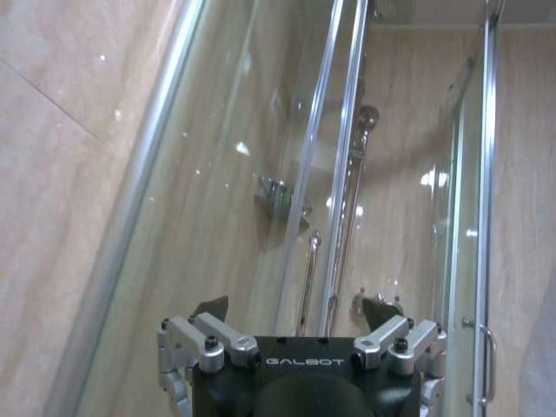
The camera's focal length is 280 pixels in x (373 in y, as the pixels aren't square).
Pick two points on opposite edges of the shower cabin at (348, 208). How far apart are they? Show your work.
Actual span ≈ 93.5 cm
Opposite edges: (115, 208), (489, 208)
Apparent span = 489 - 115 = 374 px
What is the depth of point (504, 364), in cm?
98.0
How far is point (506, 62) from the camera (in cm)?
125.3
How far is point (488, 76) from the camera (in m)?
0.870
